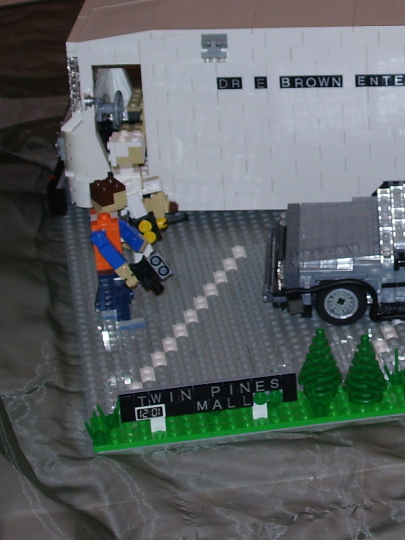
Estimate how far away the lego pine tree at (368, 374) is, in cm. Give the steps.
Endpoints: (360, 338), (383, 397)
Real span ≈ 3.5 cm
Span in the image = √((383 − 360)² + (397 − 338)²) = 63 px
Focal length ≈ 2100 px
Depth = focal length × real span / span in the image = 2100 × 3.5 / 63 = 116.7 cm
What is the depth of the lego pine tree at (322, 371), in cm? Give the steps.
Endpoints: (318, 328), (322, 416)
Real span ≈ 4.9 cm
Span in the image = √((322 − 318)² + (416 − 328)²) = 88 px
Depth = focal length × real span / span in the image = 2100 × 4.9 / 88 = 116.9 cm
